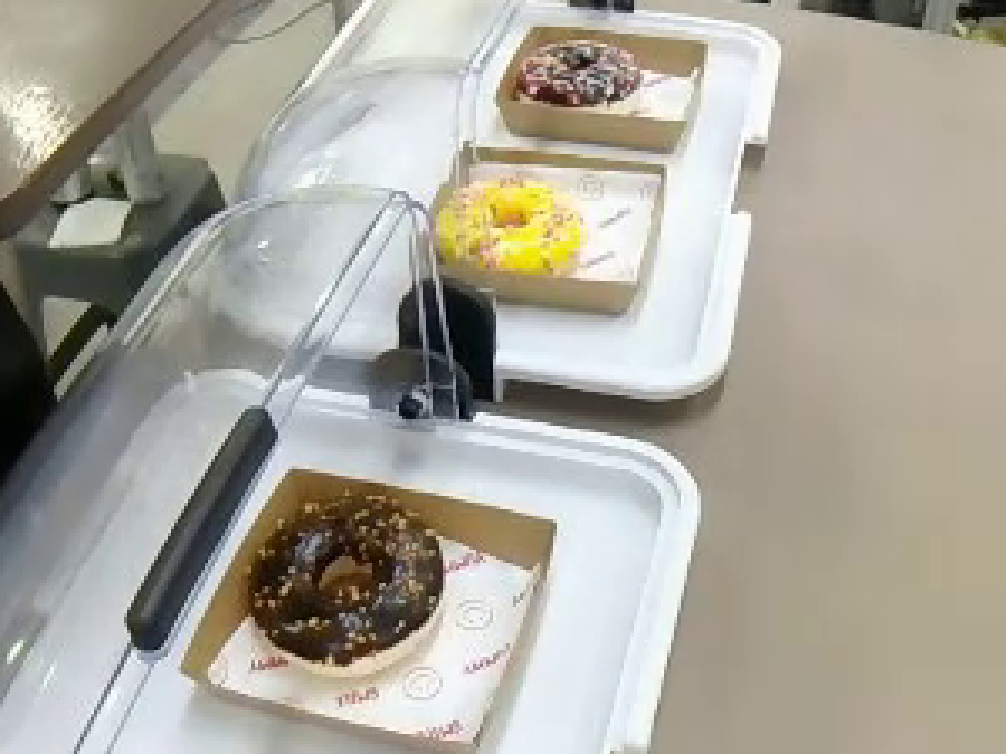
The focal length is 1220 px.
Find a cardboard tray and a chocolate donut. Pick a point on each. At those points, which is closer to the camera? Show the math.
Cardboard tray: at (668, 55), depth ~ 91.6 cm
Chocolate donut: at (347, 581), depth ~ 55.3 cm
Depths: 55.3 < 91.6
Closer to the camera: chocolate donut
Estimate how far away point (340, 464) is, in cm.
61.3
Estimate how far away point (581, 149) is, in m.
0.832
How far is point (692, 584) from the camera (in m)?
0.601
